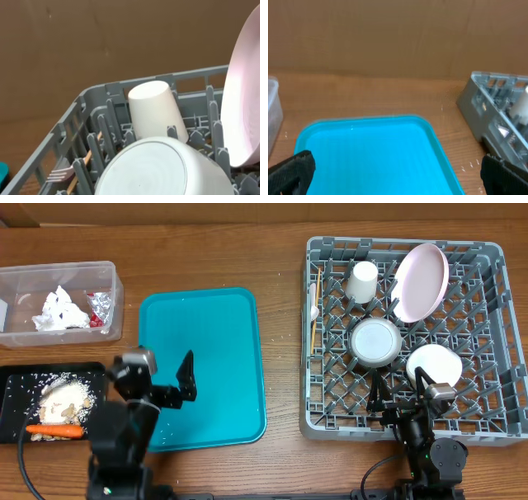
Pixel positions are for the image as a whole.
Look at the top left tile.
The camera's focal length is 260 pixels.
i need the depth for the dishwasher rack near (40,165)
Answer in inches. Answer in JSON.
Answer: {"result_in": 12.3}
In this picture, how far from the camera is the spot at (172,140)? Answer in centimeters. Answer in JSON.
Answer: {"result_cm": 21.7}
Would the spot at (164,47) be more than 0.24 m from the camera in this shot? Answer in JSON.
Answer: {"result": true}
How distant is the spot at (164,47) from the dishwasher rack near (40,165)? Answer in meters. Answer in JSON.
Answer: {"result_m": 0.378}
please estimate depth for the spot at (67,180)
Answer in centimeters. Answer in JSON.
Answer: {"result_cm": 33.9}
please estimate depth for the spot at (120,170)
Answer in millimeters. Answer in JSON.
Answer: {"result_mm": 221}
